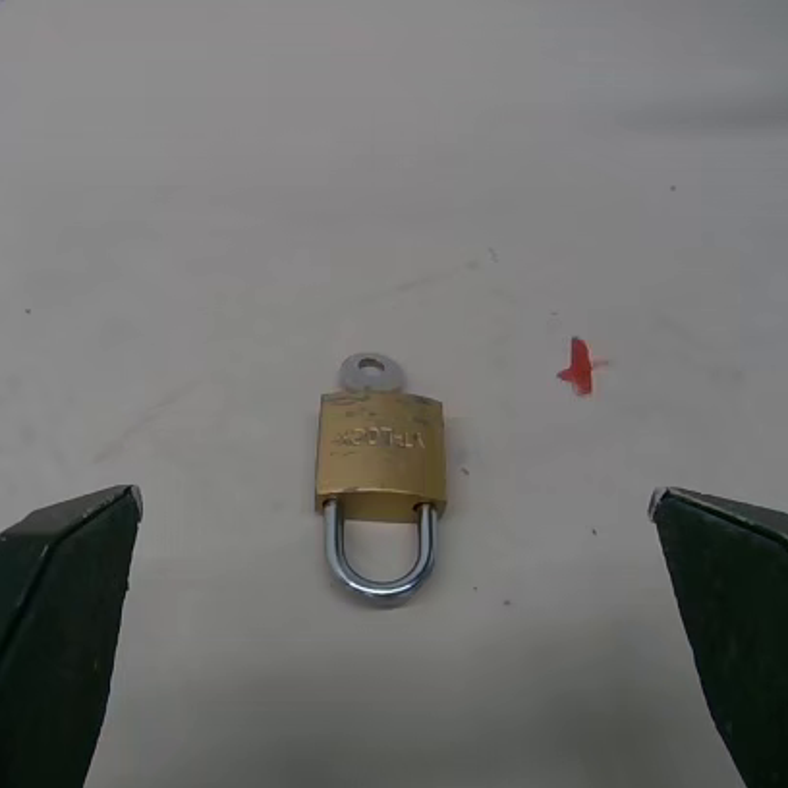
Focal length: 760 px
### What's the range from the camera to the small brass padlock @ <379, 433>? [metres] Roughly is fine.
0.14 m

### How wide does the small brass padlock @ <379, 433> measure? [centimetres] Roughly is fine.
2 cm

